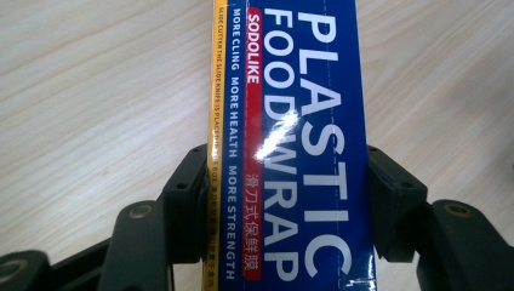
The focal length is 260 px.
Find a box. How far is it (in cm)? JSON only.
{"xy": [291, 244], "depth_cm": 8.1}
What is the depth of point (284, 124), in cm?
9.0
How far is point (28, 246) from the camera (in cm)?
15.5
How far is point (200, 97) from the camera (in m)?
0.184
